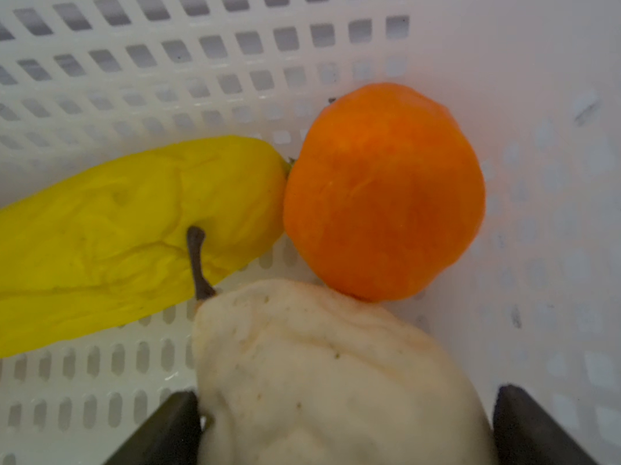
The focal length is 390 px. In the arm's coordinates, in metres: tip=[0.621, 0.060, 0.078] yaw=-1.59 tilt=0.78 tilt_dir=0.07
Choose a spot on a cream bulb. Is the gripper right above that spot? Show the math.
Cream bulb: at (335, 464)
Where the gripper would land: (337, 408)
Gap right in the picture ≈ 0.002 m
Gap up in the picture ≈ -0.005 m
Picture right, in the arm's axes = (cos(yaw), sin(yaw)) = (cos(-1.59), sin(-1.59)) = (-0.019, -1.000)
Picture up, in the arm's axes = (-sin(yaw), cos(yaw)) = (1.000, -0.019)
Move = gap right · picture right + gap up · picture up = 0.002 · (-0.019, -1.000) + (-0.005) · (1.000, -0.019) = (-0.005, -0.002) m
Target = tip + move = (0.621, 0.060) + (-0.005, -0.002) = (0.616, 0.058) m
Distance to move = √((-0.005)² + (-0.002)²) = 0.005 m
Lined up (within 0.02 m)? 0.005 < 0.02, so yes
